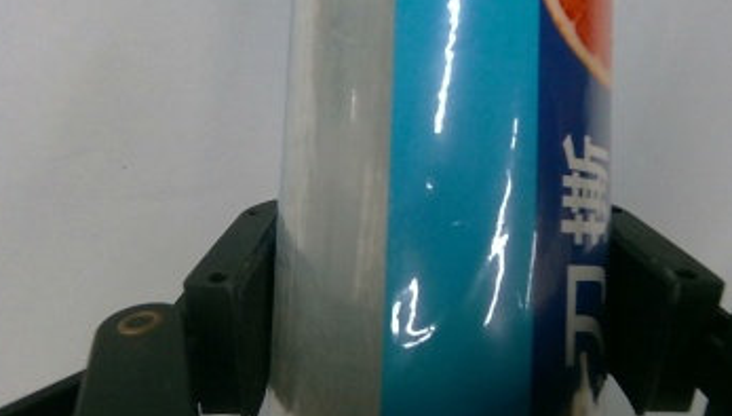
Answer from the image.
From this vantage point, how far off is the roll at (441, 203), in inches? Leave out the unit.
2.2
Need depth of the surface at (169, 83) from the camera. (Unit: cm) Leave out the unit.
12.5
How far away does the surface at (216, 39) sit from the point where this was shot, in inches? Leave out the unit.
4.9
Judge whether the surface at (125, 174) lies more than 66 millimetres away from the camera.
yes
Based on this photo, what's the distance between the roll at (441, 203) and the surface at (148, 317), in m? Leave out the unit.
0.045
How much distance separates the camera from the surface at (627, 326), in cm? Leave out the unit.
7.4
